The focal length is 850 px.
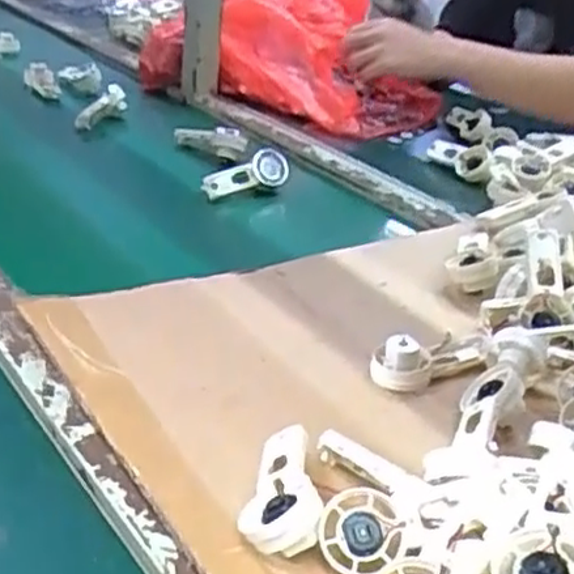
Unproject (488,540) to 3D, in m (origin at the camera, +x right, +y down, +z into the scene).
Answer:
(0.086, 0.109, 0.370)

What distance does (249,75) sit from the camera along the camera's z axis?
1.180m

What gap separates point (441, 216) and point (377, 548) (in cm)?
50.6

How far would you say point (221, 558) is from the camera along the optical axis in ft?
1.307

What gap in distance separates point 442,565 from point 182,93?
3.011ft

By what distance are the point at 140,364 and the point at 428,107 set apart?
79.2cm

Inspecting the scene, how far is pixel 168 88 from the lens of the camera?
119.1 cm

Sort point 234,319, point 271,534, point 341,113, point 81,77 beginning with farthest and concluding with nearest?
point 81,77 > point 341,113 > point 234,319 > point 271,534

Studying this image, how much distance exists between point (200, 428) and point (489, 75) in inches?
32.88

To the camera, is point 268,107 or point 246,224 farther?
point 268,107

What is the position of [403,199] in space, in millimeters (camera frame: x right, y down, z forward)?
(118, -89, 878)

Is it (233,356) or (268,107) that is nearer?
(233,356)

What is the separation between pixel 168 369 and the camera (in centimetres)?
53.6

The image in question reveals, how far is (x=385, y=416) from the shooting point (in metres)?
0.550

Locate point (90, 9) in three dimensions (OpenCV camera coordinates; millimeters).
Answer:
(-388, -548, 1677)

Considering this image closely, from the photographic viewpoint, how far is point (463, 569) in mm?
362

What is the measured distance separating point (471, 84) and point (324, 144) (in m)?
0.268

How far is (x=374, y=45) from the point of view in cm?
113.1

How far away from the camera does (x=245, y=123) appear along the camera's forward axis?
111.3 centimetres

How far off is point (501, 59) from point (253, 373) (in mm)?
745

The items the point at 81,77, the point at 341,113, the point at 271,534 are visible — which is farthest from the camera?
the point at 81,77

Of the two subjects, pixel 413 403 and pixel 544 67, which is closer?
pixel 413 403

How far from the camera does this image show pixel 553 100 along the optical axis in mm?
1175
